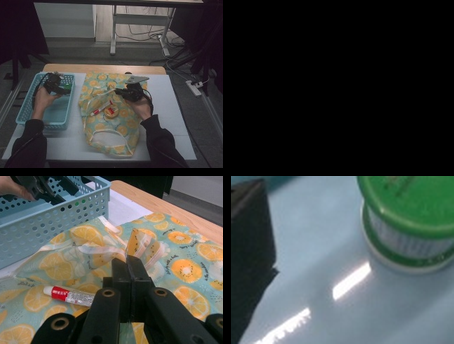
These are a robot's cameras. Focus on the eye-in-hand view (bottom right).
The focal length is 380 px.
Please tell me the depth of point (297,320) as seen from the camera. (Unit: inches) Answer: 6 inches, roughly.
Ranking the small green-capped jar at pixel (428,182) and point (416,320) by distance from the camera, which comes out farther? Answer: I'd go with point (416,320).
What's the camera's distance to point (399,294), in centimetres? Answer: Somewhere near 14 centimetres.
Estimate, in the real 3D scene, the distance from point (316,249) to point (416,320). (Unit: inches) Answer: Looks like 2 inches.
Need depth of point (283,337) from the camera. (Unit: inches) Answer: Roughly 6 inches from the viewpoint.
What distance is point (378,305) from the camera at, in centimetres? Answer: I'd estimate 14 centimetres.
